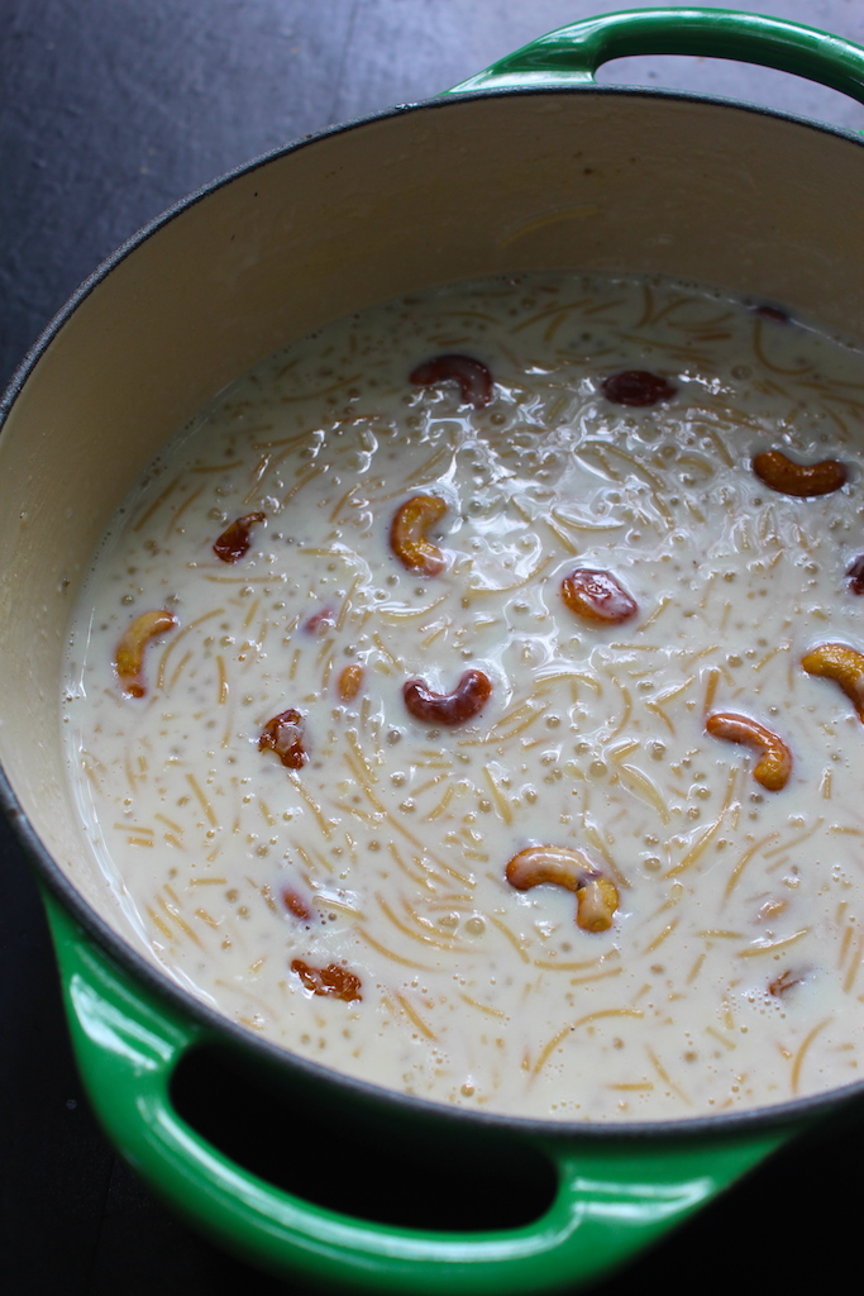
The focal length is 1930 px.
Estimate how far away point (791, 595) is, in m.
0.45
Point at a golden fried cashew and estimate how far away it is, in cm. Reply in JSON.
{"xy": [571, 877], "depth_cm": 41.1}
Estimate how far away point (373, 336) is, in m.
0.50
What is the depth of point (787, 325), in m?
0.50
